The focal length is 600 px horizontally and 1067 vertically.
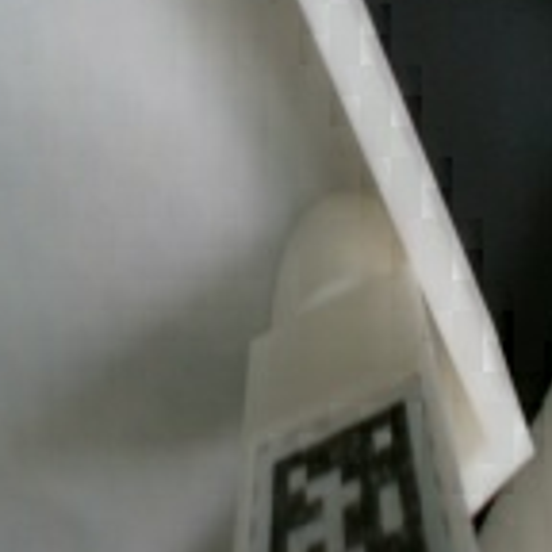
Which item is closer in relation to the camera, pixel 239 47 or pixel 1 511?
pixel 239 47

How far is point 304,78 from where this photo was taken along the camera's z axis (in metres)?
0.126

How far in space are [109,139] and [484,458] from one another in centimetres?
8.9

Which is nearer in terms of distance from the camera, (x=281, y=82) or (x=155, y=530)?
(x=281, y=82)

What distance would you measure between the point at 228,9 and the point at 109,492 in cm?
7.4

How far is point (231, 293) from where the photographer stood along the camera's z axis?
0.455 ft

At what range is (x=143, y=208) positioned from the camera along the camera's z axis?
0.441 feet

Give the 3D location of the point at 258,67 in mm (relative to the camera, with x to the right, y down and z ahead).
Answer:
(-3, -24, 126)

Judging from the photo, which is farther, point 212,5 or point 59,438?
point 59,438

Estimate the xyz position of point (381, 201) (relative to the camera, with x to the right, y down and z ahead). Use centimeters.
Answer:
(2.3, -0.9, 13.1)

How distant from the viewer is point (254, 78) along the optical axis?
12.6cm

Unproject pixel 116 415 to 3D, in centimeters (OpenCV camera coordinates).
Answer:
(-3.7, 1.9, 14.8)

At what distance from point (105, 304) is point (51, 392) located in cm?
1.9

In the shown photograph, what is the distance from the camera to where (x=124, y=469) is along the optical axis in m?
0.151

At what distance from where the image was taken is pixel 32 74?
0.129 m

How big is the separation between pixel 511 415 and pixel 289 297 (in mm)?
51

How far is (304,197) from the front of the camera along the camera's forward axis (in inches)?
5.20

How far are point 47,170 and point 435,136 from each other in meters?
0.082

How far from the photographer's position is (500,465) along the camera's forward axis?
0.424 ft

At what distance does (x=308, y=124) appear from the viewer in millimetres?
128

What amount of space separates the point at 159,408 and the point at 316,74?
0.192 feet
